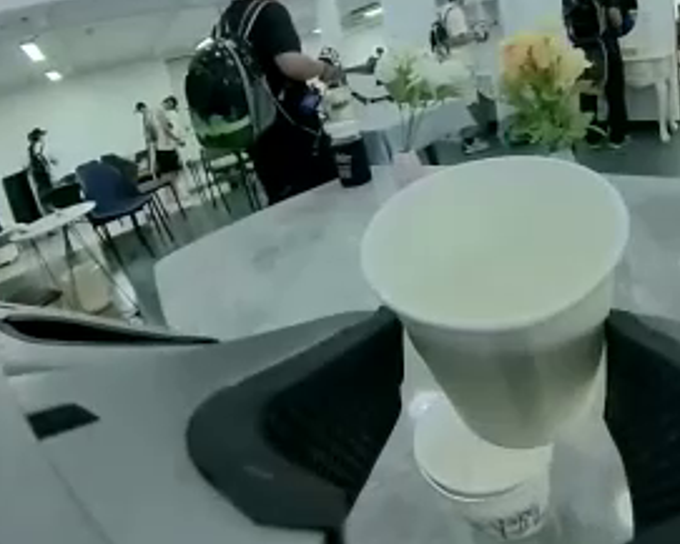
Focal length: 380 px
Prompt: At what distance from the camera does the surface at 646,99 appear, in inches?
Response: around 90.5 inches

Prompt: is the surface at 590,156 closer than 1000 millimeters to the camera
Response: nope

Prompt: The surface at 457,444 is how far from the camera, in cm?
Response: around 20.1 centimeters

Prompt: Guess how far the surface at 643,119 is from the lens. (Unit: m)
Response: around 2.419 meters

